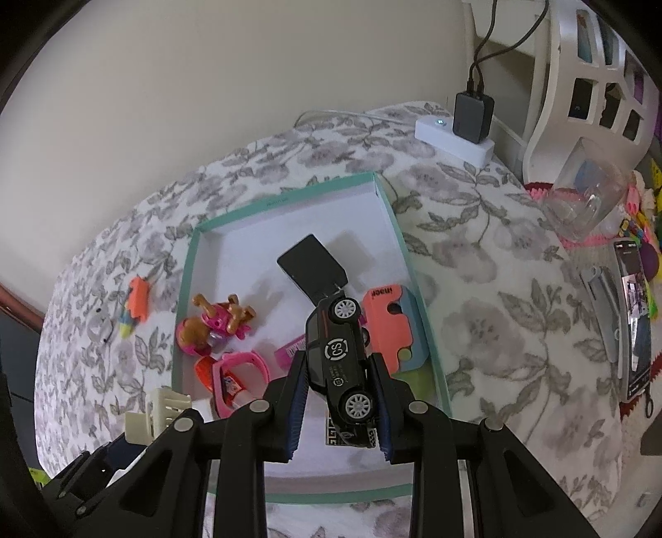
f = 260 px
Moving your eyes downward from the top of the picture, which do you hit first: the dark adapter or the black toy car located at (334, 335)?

the dark adapter

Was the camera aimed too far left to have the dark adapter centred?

yes

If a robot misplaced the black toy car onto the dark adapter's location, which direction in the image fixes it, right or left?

left

